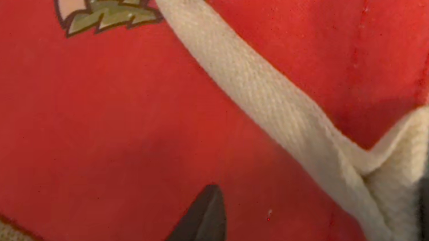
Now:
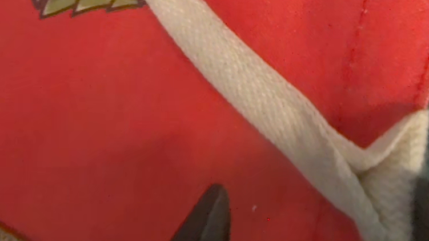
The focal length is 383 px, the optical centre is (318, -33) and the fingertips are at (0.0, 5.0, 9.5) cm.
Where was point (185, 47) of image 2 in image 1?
[199, 57]
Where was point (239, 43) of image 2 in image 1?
[249, 51]
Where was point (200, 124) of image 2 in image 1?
[215, 132]
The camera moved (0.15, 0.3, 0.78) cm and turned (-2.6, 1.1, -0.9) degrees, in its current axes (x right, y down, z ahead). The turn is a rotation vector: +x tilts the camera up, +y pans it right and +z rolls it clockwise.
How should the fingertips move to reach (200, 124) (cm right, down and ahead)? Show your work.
In image 1: (215, 132)
Lens distortion: small, but non-square pixels can throw off triangulation
Estimated depth ≈ 12.8 cm
Right of the camera ≈ -3.9 cm
Down from the camera ≈ 4.9 cm
Offset = (right, down, depth) - fingertips = (-3.9, 4.9, 12.8) - (0.0, 5.0, 9.5) = (-3.9, -0.1, 3.3) cm
Between the fingers? no
